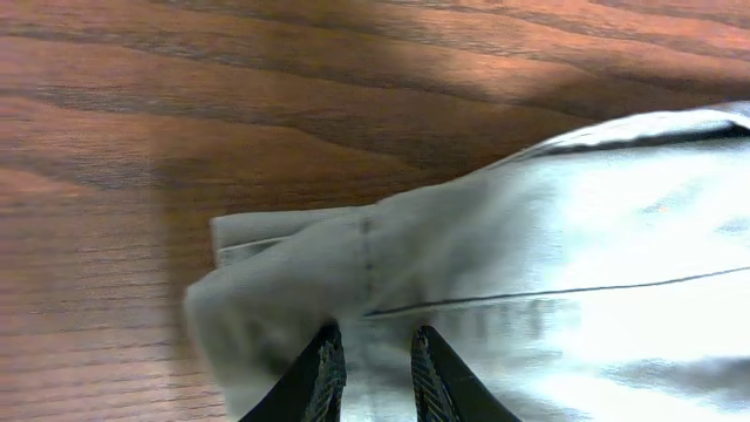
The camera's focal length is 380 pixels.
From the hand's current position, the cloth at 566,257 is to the right.
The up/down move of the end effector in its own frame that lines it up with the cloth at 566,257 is 0.8 cm up.
